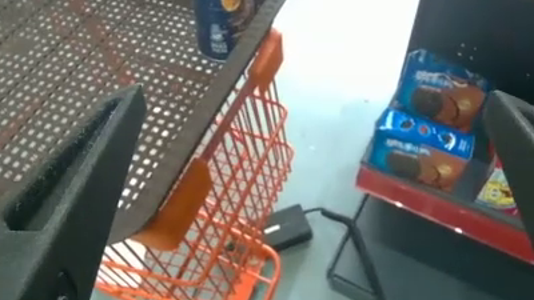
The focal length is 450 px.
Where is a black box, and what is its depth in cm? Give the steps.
Location: (301, 226)
Endpoints: (263, 236), (307, 221)
Apparent size = sqrt((307 - 263)^2 + (236 - 221)^2) = 46 px
Real size ≈ 11.9 cm
Depth = focal length * real size / apparent size = 450 * 11.9 / 46 = 116.4 cm
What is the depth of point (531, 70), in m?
0.695
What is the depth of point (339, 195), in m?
1.287
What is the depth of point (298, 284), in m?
1.056
